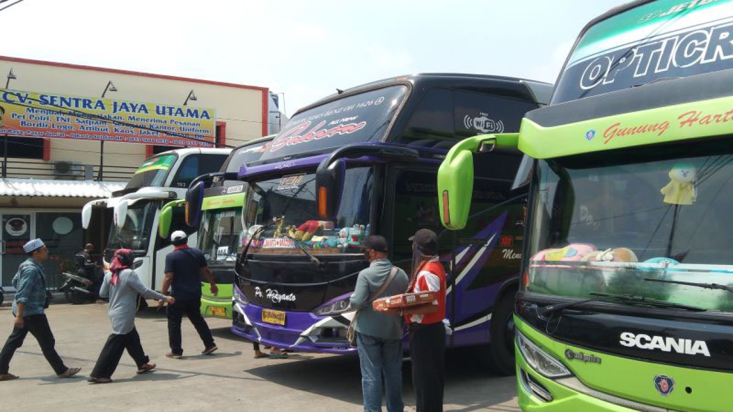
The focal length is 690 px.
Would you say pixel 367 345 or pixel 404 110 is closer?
pixel 367 345

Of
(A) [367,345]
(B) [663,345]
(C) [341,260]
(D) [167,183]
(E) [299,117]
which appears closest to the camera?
(B) [663,345]

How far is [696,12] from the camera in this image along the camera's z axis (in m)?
4.71

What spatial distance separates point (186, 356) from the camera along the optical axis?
10078 millimetres

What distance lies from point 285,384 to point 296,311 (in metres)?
1.15

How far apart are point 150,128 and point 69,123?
245 cm

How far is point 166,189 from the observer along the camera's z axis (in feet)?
50.1

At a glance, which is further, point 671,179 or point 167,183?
point 167,183

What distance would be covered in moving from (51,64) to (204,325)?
1591 cm

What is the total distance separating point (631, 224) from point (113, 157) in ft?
70.5

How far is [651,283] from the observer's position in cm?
392

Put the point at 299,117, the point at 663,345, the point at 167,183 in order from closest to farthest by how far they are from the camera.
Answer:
the point at 663,345, the point at 299,117, the point at 167,183

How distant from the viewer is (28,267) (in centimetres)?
846

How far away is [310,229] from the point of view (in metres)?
7.54

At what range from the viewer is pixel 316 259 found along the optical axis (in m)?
7.35

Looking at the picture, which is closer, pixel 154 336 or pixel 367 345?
pixel 367 345

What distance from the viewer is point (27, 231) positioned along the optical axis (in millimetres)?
20953

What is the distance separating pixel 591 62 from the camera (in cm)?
522

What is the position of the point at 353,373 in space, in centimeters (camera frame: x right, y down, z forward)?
(-16, 212, 870)

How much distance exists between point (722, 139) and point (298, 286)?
4.70 m

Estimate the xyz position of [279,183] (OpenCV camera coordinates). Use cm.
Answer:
(-104, -27, 823)

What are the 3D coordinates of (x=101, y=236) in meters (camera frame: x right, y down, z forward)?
(-8.32, 0.96, 21.62)

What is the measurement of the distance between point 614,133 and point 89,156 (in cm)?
2123
